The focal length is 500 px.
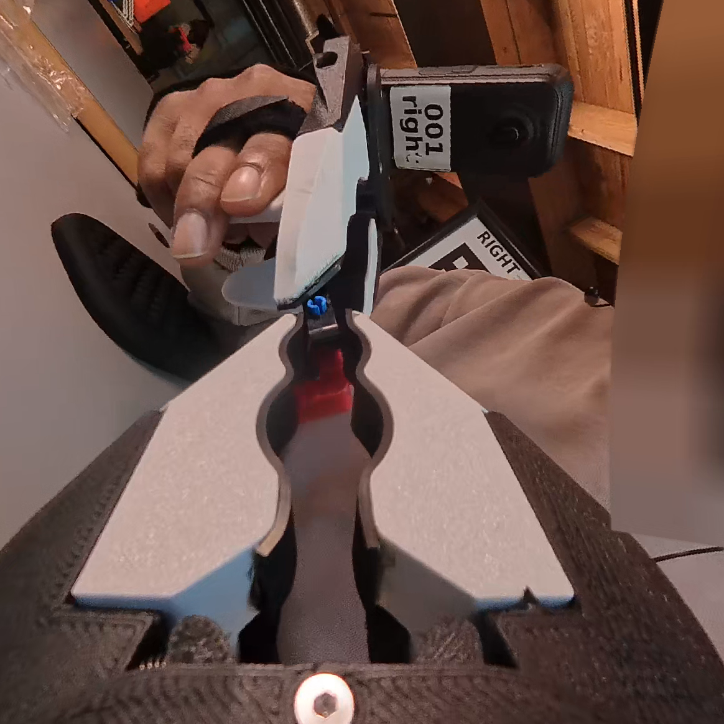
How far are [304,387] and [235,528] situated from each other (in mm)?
64

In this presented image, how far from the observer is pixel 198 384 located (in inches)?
3.96

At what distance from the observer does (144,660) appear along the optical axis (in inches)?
2.25

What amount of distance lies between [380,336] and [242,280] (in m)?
0.100

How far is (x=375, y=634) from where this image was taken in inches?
9.47

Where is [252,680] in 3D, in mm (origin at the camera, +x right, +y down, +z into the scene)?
(-12, 33, 51)

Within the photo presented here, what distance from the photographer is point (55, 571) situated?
6.4 centimetres

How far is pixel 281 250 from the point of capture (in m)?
0.136

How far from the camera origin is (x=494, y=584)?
0.220ft

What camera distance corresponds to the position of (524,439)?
9.2 centimetres

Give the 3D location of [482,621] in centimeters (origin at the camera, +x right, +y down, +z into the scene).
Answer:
(1.5, 3.2, 6.4)

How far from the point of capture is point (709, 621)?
224 millimetres

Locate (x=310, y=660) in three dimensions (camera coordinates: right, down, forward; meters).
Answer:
(-0.026, 0.145, 0.241)

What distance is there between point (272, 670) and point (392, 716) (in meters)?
0.013

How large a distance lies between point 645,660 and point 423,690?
0.091 ft

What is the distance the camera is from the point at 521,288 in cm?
39.8
